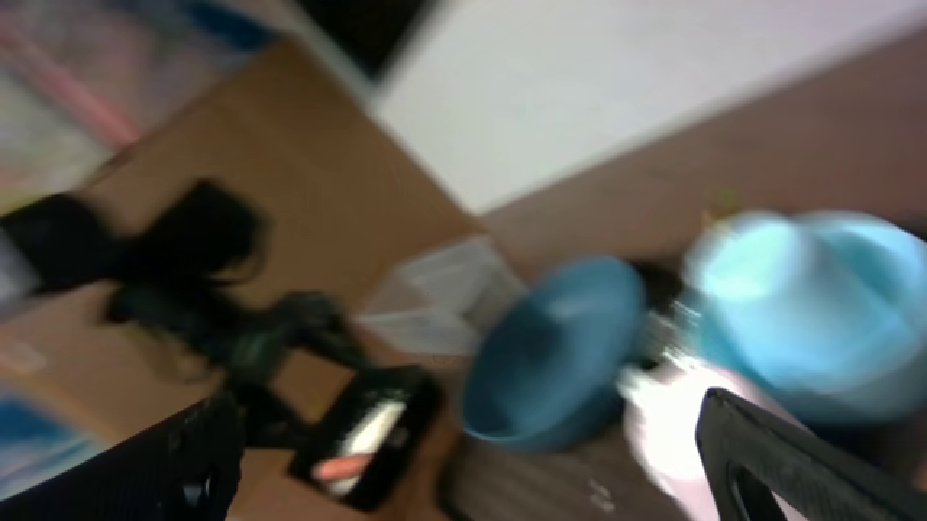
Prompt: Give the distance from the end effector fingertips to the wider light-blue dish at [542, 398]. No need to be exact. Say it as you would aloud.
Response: three hundred sixty-one millimetres

